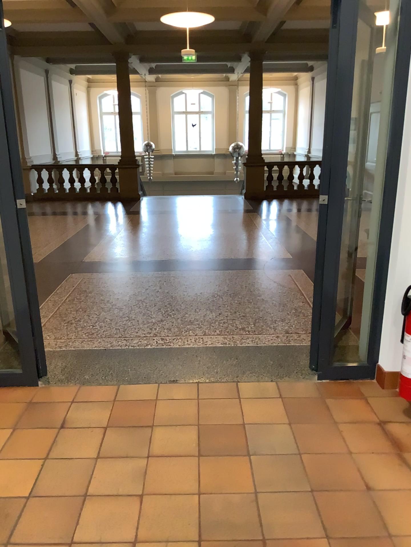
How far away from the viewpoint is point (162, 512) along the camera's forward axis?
6.34 feet

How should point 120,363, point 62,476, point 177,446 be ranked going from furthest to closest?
1. point 120,363
2. point 177,446
3. point 62,476

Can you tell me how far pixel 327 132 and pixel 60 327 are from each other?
104 inches

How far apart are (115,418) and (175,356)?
820 mm

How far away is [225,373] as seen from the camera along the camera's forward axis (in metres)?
3.05

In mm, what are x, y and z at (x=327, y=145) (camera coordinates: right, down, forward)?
(709, -706, 2621)

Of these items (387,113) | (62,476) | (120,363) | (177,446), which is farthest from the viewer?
(120,363)

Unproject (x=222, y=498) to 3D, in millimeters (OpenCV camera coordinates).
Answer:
(79, 1018, 2004)

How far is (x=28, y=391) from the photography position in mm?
2848

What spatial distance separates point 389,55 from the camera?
2.55 metres

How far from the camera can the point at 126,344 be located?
11.5ft

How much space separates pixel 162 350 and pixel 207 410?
0.85 meters

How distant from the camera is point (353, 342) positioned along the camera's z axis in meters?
3.24

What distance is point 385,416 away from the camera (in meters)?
2.57

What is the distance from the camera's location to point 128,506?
1958 millimetres

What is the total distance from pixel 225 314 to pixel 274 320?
0.45 metres

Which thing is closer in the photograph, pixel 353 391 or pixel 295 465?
pixel 295 465

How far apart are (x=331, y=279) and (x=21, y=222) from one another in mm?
1873

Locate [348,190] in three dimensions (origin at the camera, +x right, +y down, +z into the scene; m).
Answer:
(0.85, -0.46, 2.69)

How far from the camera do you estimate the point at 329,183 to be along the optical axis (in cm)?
263

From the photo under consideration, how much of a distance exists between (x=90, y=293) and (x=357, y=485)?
3268 mm

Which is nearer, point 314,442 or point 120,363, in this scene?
point 314,442
